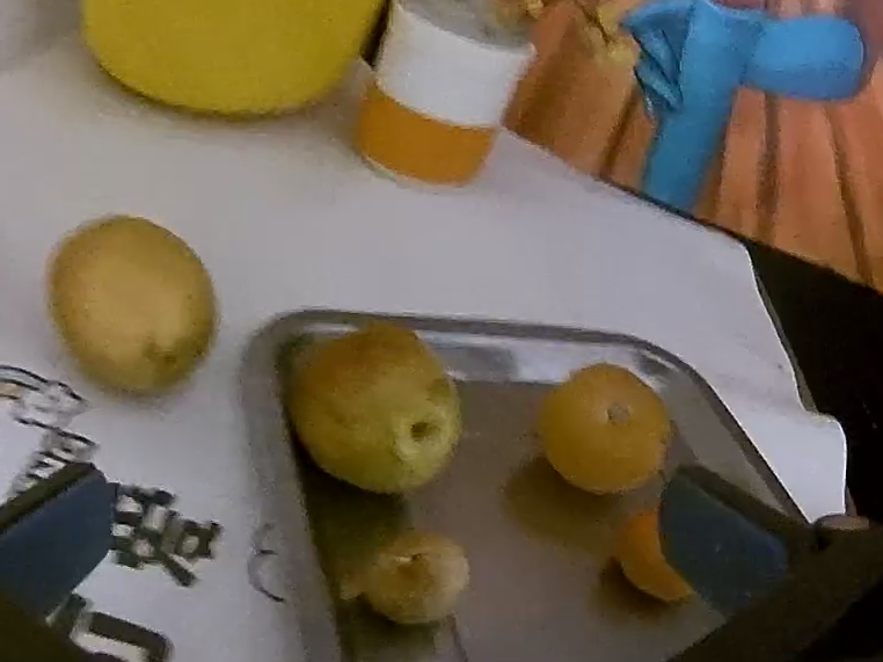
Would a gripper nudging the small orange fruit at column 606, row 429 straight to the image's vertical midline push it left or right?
left
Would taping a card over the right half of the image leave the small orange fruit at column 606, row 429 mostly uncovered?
no
